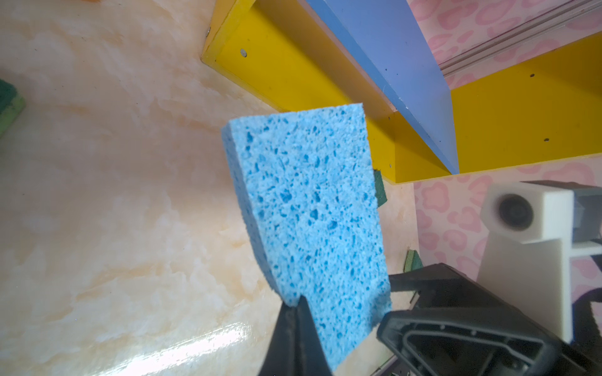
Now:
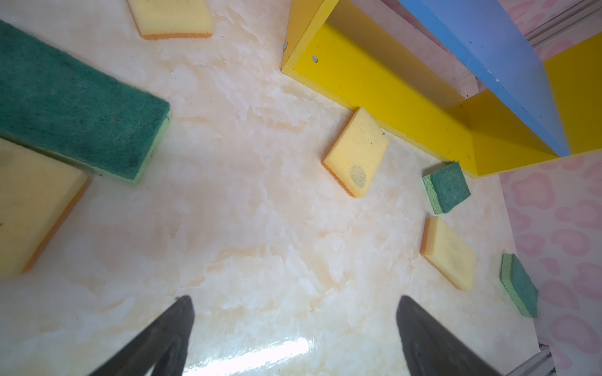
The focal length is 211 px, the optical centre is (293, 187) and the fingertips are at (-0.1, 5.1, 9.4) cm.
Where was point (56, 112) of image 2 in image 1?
out of view
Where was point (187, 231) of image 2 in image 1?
[47, 253]
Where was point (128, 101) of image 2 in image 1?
out of view
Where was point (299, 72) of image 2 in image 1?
[222, 65]
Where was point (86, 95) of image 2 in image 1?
out of view
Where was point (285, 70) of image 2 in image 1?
[205, 60]
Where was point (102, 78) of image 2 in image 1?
out of view
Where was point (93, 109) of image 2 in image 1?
out of view
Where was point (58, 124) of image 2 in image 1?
out of view
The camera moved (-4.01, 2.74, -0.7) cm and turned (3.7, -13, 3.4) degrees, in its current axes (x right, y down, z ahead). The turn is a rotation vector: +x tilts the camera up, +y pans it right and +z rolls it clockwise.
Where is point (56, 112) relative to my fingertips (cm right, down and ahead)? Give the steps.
In image 1: out of view, so can't triangulate
Depth ≈ 14.8 cm
Right of the camera ≈ -16.7 cm
Down from the camera ≈ -5.0 cm
From the fingertips = (right, down, depth) − fingertips = (-16.7, -5.0, 14.8) − (-0.1, 5.1, 9.4) = (-16.6, -10.1, 5.4) cm
If I closed now, would that point be between the fingertips? no
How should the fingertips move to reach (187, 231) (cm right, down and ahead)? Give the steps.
In image 1: (47, 253)
Lens distortion: small
Without the rotation = (47, 253) rotated by (-3.7, 13, -3.4) degrees = (138, 265)
Parallax in x = 138 − 187 = -49 px
Pixels from centre = 138 − 293 = -155 px
Depth = (focal length × move right − pixels from centre × move ahead) ÷ parallax = (211 × (-4.01) − (-155) × (-0.7)) ÷ (-49) = (-846.11 − 108.5) ÷ (-49) = -954.61 ÷ (-49) = 19.5 cm
Right of the camera ≈ -9.8 cm
Down from the camera ≈ 3.7 cm
From the fingertips = (right, down, depth) − fingertips = (-9.8, 3.7, 19.5) − (-0.1, 5.1, 9.4) = (-9.7, -1.4, 10.1) cm
If I closed now, would that point be between the fingertips? no
